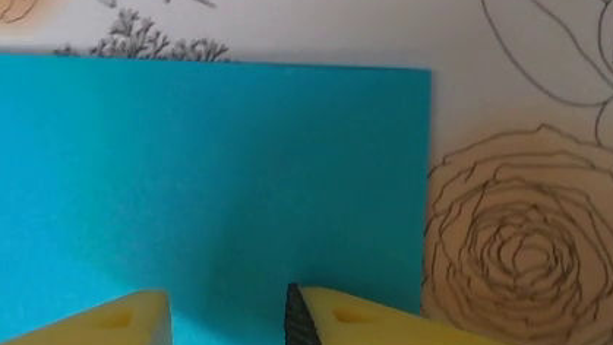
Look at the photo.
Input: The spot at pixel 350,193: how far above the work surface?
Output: The spot at pixel 350,193 is 0.000 m above the work surface.
